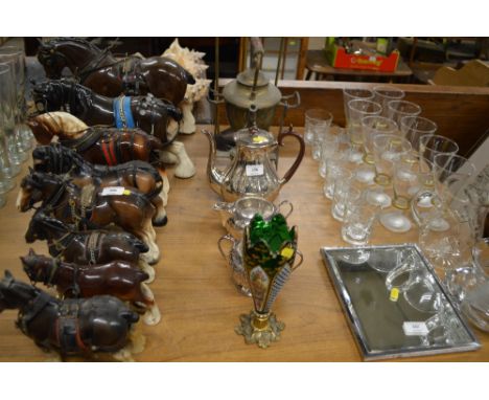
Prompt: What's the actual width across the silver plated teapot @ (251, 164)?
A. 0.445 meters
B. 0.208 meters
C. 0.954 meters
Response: B.

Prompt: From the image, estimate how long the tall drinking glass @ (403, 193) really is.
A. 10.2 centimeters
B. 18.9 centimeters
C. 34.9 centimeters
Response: B.

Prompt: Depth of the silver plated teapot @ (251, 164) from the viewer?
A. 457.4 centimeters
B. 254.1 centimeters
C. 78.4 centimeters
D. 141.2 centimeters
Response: D.

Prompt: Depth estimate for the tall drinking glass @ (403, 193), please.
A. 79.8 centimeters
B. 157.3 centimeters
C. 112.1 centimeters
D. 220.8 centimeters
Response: B.

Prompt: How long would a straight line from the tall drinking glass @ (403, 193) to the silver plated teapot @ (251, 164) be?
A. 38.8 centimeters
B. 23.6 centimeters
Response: A.

